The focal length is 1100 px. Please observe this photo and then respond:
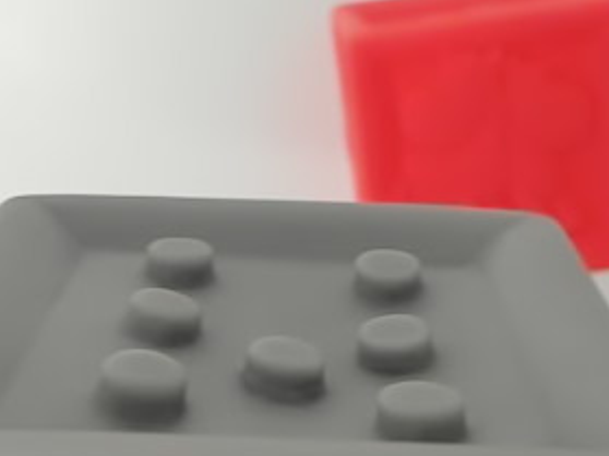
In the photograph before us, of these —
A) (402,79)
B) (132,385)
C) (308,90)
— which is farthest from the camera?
(308,90)

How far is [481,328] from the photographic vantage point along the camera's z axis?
91 mm

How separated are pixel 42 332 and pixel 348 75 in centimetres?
14.0

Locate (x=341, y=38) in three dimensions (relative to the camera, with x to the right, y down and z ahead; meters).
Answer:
(0.008, -0.039, 0.228)

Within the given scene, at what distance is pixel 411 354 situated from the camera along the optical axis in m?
0.08

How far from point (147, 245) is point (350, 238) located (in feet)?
0.06

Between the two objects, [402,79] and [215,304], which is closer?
[215,304]

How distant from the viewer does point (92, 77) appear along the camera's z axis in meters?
0.27

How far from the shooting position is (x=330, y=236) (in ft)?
0.34

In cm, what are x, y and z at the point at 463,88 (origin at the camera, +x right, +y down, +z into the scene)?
(3.1, -2.7, 21.5)

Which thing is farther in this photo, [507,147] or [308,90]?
[308,90]

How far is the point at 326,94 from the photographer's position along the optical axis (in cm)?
26.7

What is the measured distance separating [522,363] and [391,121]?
135 millimetres

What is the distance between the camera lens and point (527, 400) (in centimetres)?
8.0

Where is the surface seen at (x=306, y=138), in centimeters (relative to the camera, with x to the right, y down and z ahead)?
(0.1, -2.2, 27.0)

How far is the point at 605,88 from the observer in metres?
0.21

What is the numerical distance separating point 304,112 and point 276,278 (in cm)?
17.3

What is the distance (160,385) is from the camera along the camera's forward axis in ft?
0.25

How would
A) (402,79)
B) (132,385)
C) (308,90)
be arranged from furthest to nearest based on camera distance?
(308,90), (402,79), (132,385)

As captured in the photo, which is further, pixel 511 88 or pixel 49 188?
pixel 49 188

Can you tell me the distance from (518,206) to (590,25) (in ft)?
0.12

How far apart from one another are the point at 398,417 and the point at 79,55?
8.09 inches

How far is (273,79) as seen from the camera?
265 mm
